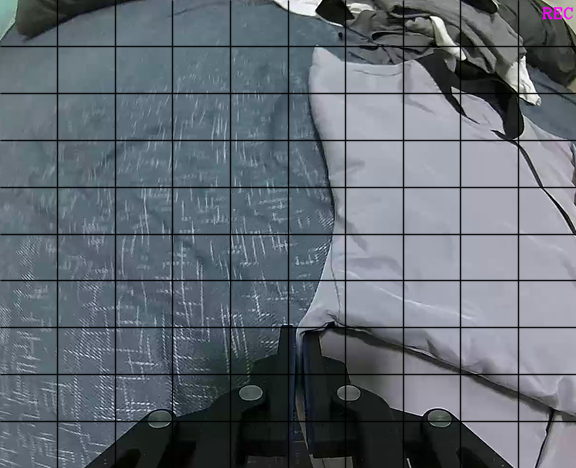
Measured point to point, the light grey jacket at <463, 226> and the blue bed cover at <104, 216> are 19.5 centimeters apart.
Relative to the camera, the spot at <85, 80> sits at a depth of 22.5 centimeters.
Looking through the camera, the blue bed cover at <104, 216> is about 14.2 centimeters away.
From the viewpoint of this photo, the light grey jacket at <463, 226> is 14.0 centimeters away.
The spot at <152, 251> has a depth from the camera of 13.4 centimeters.
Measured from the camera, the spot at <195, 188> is 15.9 centimeters away.
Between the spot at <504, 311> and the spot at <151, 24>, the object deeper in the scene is the spot at <151, 24>.
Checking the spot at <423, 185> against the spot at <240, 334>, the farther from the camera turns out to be the spot at <423, 185>.
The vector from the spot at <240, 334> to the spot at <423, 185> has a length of 12.4 centimeters.
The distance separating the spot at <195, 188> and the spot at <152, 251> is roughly 4.4 centimeters.
